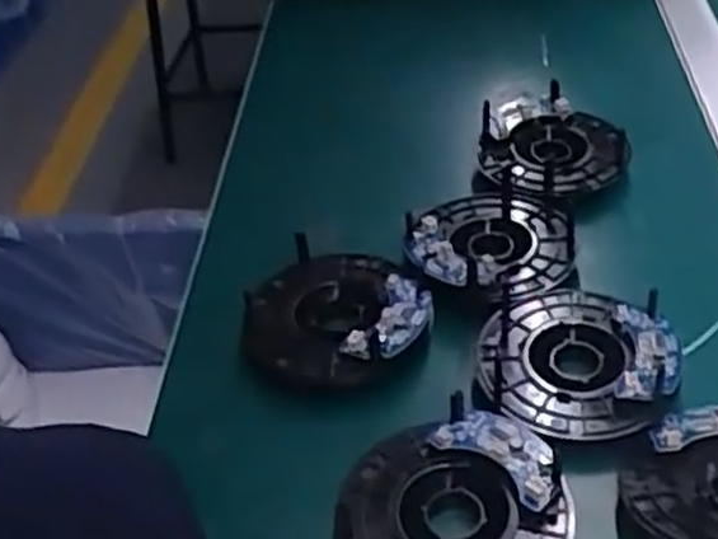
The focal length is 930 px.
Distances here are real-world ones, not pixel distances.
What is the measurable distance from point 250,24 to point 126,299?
1.146 meters

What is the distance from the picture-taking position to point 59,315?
954 mm

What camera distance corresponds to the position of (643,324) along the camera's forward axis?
0.475 meters

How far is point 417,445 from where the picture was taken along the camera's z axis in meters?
0.438

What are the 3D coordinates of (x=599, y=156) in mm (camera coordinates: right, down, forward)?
(158, -74, 601)

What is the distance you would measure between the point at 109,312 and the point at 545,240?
21.26 inches

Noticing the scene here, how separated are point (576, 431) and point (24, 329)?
689 mm

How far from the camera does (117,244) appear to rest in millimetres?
877

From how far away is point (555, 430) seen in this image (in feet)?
1.461

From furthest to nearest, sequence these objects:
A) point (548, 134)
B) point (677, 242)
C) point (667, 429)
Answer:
point (548, 134), point (677, 242), point (667, 429)

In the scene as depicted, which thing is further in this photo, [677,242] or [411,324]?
[677,242]

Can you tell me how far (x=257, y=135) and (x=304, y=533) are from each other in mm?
729

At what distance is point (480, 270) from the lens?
20.34 inches

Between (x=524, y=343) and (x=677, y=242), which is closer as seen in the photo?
(x=524, y=343)

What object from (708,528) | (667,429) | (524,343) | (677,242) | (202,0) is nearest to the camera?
(708,528)

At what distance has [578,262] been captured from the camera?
0.539 metres

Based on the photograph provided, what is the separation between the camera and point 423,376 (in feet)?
1.597

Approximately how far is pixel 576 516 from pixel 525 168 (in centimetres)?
25.6

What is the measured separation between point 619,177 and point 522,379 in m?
0.188

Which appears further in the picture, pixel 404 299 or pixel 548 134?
pixel 548 134

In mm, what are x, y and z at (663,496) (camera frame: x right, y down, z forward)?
(134, 100, 402)

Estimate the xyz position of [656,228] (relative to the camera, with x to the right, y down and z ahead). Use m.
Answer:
(0.183, -0.025, 0.562)

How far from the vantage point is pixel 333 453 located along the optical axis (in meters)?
0.458
